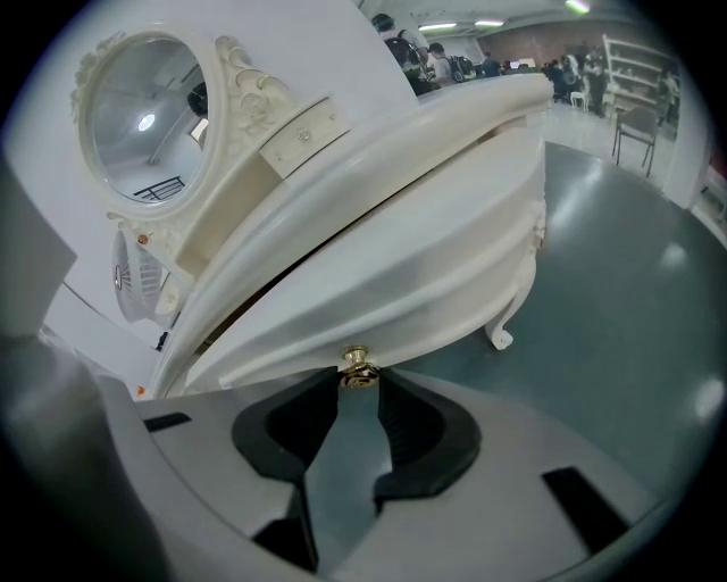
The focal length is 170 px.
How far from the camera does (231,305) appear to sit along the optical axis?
4.39 inches

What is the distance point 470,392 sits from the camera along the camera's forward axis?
531mm

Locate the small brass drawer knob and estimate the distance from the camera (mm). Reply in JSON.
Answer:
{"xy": [357, 370], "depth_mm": 110}

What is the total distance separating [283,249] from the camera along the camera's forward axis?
8.8 centimetres

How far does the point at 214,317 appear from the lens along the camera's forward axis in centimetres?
11.4

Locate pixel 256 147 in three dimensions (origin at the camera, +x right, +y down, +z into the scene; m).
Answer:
(-0.200, -0.267, 0.237)

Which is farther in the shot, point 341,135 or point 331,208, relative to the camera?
point 341,135

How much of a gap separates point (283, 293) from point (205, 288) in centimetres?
6.9

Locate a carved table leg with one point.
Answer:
[500,330]

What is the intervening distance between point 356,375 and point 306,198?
0.11 meters

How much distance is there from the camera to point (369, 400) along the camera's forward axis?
2.235 ft

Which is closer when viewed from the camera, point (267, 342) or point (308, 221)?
point (308, 221)

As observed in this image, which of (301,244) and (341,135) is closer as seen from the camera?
(301,244)

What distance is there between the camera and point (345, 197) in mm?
76

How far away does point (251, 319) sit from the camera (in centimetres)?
10.4

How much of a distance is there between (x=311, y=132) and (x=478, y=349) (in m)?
0.84

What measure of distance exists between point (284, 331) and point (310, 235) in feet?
0.19

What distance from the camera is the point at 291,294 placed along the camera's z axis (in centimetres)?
9.6

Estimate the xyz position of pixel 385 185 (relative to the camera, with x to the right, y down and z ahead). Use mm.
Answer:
(12, -51, 77)
